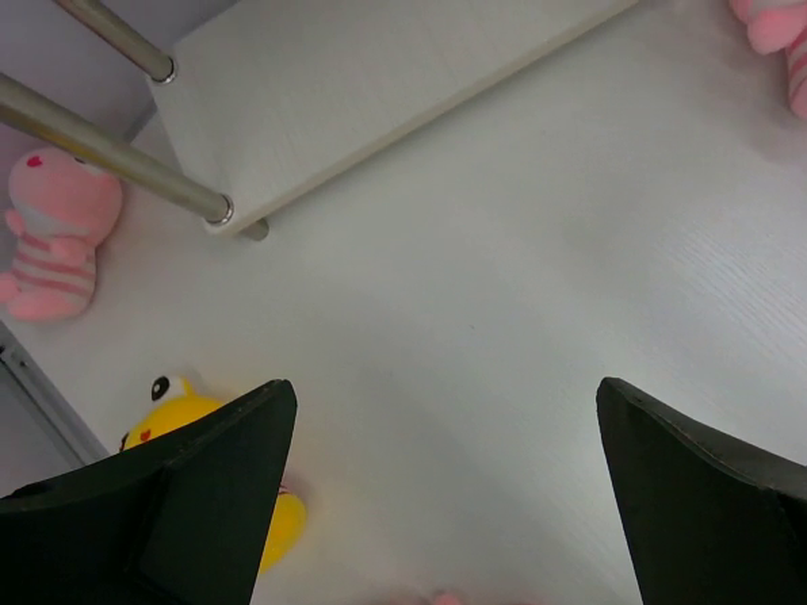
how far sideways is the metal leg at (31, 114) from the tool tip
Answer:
About 234 mm left, I think.
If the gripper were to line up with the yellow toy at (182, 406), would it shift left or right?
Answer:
Left, I think.
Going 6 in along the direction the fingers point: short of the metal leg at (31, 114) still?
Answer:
yes
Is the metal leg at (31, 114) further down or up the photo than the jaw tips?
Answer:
The metal leg at (31, 114) is further up in the photo.
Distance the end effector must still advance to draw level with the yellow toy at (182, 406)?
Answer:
159 mm ahead.
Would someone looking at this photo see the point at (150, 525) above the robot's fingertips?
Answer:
No.
